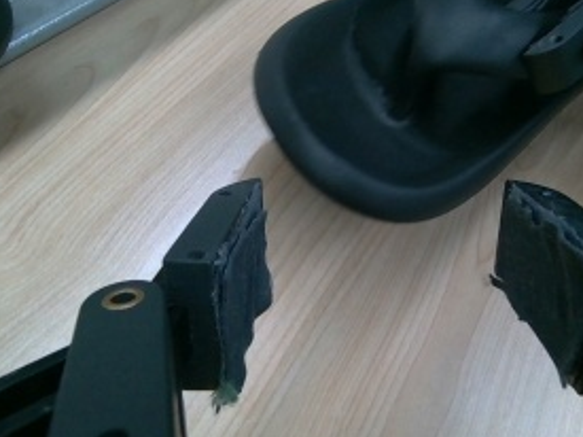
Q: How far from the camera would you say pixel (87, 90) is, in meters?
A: Estimated at 0.237 meters.
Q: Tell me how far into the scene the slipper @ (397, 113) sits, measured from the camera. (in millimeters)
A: The depth is 182 millimeters.
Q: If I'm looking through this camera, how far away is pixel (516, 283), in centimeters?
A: Roughly 9.5 centimeters from the viewpoint.
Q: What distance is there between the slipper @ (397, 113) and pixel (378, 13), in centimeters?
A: approx 5.3 centimeters
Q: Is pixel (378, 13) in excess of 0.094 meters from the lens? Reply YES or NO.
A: YES.
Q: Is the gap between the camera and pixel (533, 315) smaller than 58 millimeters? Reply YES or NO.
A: NO.
